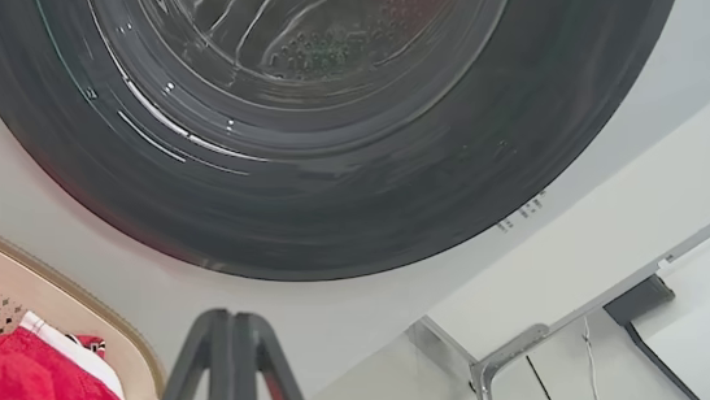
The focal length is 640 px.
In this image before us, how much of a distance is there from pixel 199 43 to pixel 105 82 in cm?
8.0

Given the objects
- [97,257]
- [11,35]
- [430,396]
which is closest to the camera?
[11,35]

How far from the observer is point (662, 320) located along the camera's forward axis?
3.406 meters

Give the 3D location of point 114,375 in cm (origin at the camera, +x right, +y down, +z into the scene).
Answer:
(-19.8, 14.7, 49.6)

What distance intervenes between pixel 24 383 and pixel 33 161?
0.177m

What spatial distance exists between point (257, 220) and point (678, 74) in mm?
303

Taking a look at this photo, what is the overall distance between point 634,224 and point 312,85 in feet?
2.827

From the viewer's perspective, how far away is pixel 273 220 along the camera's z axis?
0.477 meters

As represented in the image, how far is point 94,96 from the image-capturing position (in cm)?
44.1

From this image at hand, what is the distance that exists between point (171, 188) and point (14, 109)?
0.125 meters

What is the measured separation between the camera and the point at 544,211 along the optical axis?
0.526 metres

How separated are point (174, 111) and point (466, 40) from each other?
0.702ft

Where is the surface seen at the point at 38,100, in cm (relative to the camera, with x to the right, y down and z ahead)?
(-22.2, -7.1, 42.9)

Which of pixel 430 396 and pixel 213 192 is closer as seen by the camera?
pixel 213 192

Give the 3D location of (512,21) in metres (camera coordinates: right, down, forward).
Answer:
(0.099, -0.113, 0.445)

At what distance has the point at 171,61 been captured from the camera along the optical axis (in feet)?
1.584

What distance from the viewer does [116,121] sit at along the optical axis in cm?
44.7

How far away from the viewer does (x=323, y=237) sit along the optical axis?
18.95 inches

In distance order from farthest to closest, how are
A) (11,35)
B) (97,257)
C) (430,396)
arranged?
(430,396) > (97,257) > (11,35)

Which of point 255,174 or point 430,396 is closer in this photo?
point 255,174

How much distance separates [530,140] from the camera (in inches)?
18.07

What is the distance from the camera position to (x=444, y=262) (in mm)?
541

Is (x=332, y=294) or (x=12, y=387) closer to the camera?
(x=12, y=387)
